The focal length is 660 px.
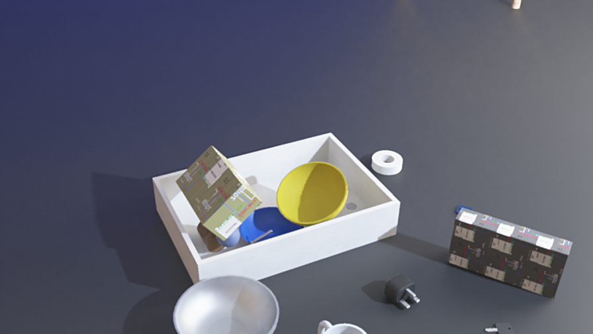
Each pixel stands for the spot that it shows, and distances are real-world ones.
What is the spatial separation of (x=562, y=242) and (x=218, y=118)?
828mm

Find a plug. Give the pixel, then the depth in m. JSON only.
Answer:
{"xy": [401, 289], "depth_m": 1.066}

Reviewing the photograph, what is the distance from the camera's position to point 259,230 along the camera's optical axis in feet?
4.007

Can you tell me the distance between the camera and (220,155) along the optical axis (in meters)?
1.175

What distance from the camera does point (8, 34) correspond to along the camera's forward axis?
1.951 meters

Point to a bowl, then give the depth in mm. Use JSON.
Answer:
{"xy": [312, 193], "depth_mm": 1249}

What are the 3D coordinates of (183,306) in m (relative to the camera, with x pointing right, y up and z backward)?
(-0.175, -0.216, -1.023)

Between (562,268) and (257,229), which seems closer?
(562,268)

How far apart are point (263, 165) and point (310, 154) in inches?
4.24

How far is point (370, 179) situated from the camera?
49.16 inches

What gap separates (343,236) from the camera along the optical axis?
116.5cm

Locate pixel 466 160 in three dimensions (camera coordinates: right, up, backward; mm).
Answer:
(369, 15, -1433)

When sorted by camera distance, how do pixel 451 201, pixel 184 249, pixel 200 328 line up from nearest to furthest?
pixel 200 328 → pixel 184 249 → pixel 451 201

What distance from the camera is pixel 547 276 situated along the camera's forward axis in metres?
1.079

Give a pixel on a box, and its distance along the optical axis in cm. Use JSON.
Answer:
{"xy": [508, 252], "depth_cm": 109.2}

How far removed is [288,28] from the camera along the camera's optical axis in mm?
2008

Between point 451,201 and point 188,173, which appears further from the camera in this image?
point 451,201

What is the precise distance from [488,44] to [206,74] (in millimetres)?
830

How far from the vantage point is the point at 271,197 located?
1.311 meters

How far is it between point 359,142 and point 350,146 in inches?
1.09
